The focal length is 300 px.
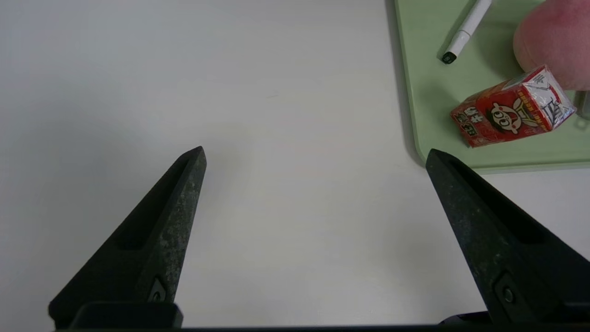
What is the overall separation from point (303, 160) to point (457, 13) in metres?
0.264

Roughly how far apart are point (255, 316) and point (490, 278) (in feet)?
0.772

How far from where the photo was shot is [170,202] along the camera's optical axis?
90 millimetres

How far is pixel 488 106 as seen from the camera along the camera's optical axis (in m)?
0.272

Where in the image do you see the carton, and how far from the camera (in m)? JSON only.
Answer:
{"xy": [512, 108], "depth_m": 0.253}

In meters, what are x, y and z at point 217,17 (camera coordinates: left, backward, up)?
(0.085, -0.324, 0.165)

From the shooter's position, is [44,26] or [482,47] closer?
[44,26]

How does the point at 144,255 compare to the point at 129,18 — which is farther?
the point at 129,18

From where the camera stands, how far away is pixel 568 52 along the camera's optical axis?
0.931 ft

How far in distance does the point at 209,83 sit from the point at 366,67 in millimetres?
172

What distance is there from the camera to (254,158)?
0.984 ft

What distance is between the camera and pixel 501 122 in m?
0.271

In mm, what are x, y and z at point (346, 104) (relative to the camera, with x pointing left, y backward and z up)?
(-56, -321, 68)

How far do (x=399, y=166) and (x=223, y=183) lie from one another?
183 mm

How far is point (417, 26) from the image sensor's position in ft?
1.133

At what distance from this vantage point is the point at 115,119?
29.3 centimetres

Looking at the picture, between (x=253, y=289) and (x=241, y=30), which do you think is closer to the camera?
(x=253, y=289)

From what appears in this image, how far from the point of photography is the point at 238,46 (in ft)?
1.052
